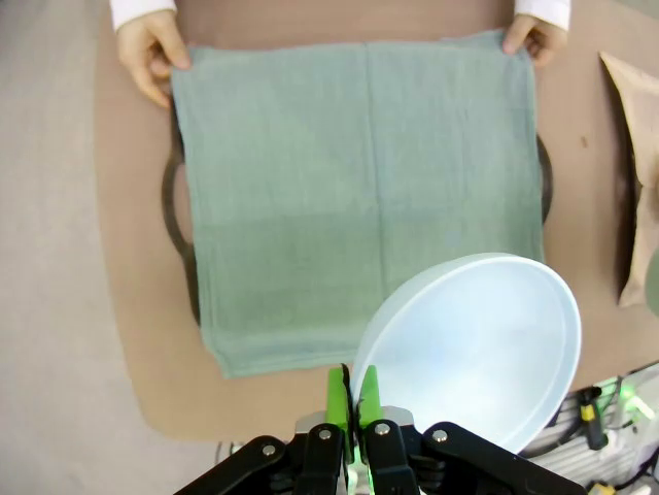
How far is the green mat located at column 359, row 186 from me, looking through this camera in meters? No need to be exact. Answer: 0.39m
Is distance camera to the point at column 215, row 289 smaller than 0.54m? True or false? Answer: true
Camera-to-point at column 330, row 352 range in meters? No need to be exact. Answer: 0.42m
